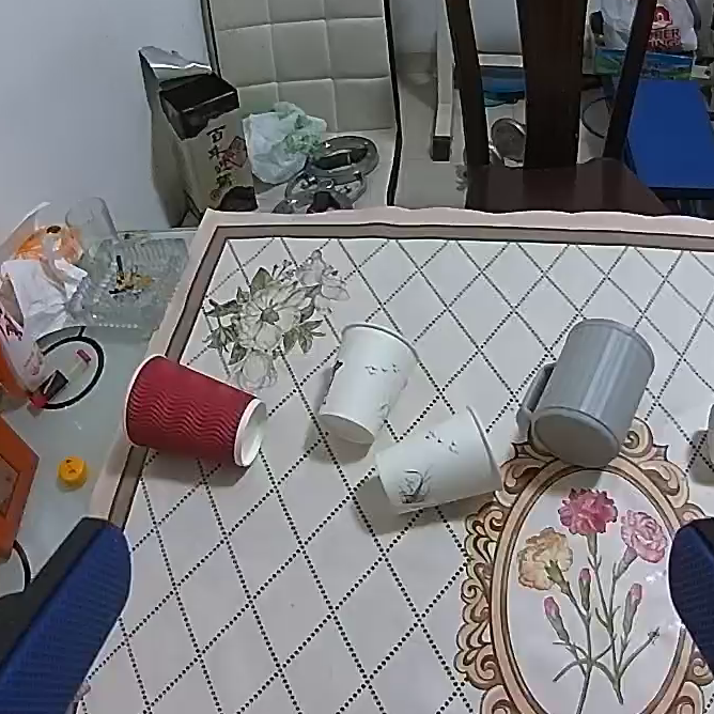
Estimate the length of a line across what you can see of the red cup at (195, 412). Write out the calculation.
Actual span ≈ 7.1 cm
Edges: (185, 455), (205, 374)
Span in the image = √((205 - 185)² + (455 - 374)²) = 83 px
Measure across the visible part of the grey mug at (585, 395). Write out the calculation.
Actual span ≈ 12.5 cm
Edges: (555, 456), (621, 324)
Span in the image = √((621 - 555)² + (456 - 324)²) = 148 px
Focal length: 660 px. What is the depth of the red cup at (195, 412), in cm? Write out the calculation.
Distance = focal length · actual span / span in the image = 660 · 7.1 / 83 = 56.5 cm
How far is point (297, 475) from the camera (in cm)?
56.4
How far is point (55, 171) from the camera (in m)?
0.854
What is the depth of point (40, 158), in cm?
81.4
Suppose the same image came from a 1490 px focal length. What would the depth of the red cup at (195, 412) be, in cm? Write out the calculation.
Distance = focal length · actual span / span in the image = 1490 · 7.1 / 83 = 127.5 cm
